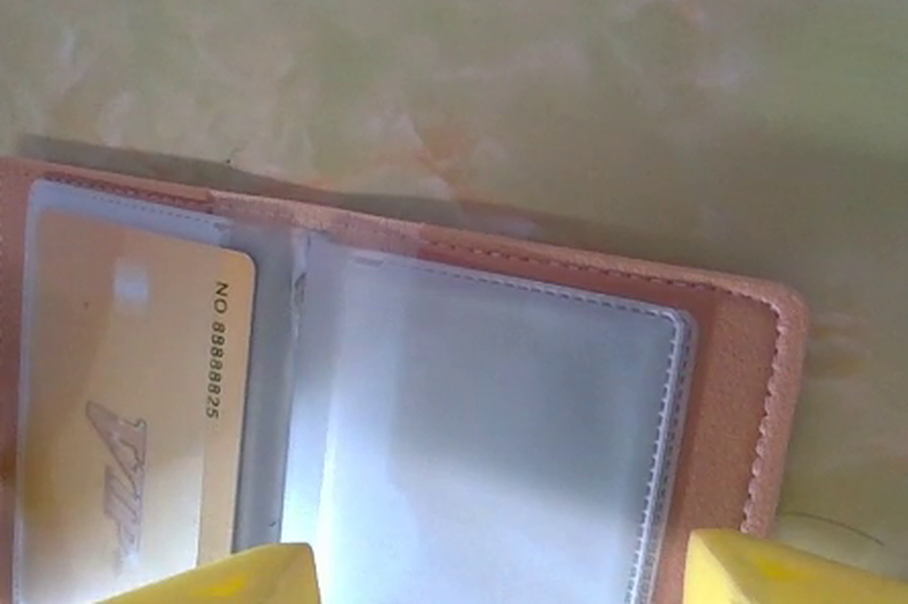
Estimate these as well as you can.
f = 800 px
Considering only the image's vertical axis, the way the gold card at (137, 331) lies from the card holder at (500, 425) is up.
With the gold card at (137, 331) as the reference, the card holder at (500, 425) lies to the right in the picture.
